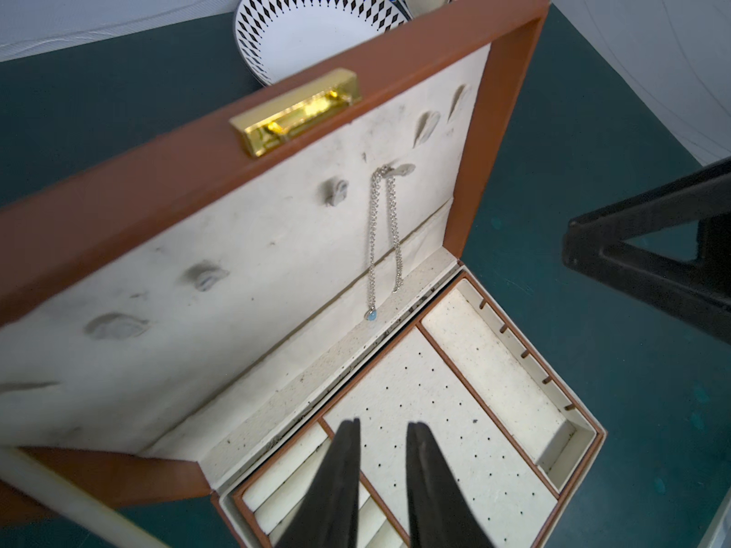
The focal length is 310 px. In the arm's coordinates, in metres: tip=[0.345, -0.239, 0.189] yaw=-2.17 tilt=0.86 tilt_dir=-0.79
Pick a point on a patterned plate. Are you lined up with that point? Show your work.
Patterned plate: pixel (288, 33)
Spot straight below the gripper: (340, 410)
Offset right in the image ≈ -0.082 m
Offset up in the image ≈ 0.392 m
Image right, in the arm's axes = (cos(yaw), sin(yaw)) = (cos(-2.17), sin(-2.17)) = (-0.564, -0.826)
Image up, in the arm's axes = (-sin(yaw), cos(yaw)) = (0.826, -0.564)
Move = offset right × image right + offset up × image up = -0.082 × (-0.564, -0.826) + 0.392 × (0.826, -0.564) = (0.370, -0.153) m
New position = tip + move = (0.345, -0.239) + (0.370, -0.153) = (0.715, -0.392) m
Distance to move = √(0.370² + (-0.153)²) = 0.400 m
Lined up (within 0.02 m)? 0.400 ≥ 0.02, so no
